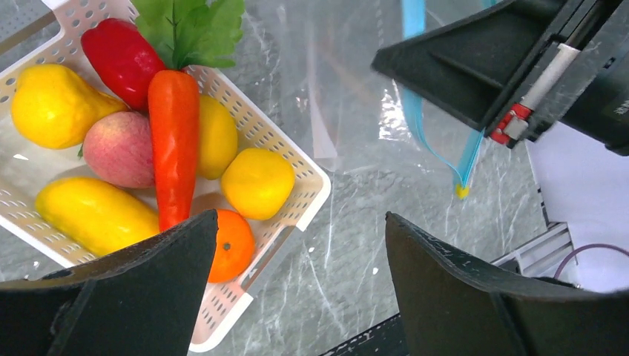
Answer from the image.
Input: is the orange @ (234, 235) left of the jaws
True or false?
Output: True
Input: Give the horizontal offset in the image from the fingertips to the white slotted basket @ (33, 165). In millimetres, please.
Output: Left 266 mm
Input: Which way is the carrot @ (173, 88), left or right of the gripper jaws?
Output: Left
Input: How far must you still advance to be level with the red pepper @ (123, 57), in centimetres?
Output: 18.3 cm
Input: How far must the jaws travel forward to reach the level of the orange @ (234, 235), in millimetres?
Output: 75 mm
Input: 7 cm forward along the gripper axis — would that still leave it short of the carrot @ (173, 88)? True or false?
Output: True
